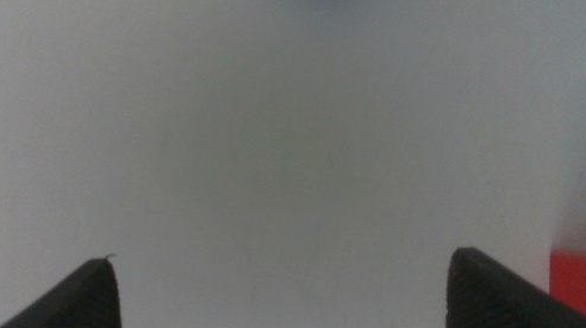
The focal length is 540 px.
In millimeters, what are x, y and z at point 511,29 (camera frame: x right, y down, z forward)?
(131, -81, 329)

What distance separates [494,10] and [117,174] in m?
0.243

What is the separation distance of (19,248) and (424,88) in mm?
251

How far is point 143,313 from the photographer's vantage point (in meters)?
0.306

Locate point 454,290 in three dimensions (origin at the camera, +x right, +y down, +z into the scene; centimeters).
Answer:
(3.4, 2.7, 11.6)

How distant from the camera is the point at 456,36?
325 mm

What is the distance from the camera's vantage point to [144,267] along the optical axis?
306mm

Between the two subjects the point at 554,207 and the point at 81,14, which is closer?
the point at 81,14

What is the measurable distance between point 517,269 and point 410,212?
0.072 m

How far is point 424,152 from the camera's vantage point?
32.2cm

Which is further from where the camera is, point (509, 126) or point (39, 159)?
point (509, 126)

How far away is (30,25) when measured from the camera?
30.0 cm

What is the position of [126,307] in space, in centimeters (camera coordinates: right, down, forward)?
(-9.5, 8.2, 30.5)

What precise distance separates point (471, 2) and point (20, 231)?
293 millimetres

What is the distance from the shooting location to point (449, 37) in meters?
0.325

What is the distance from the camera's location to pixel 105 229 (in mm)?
304

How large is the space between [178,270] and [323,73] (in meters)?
0.143

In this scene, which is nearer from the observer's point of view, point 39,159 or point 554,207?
point 39,159

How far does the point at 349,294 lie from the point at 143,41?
0.190 metres

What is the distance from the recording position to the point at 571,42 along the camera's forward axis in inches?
13.07

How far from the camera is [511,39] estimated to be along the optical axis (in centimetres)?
32.8
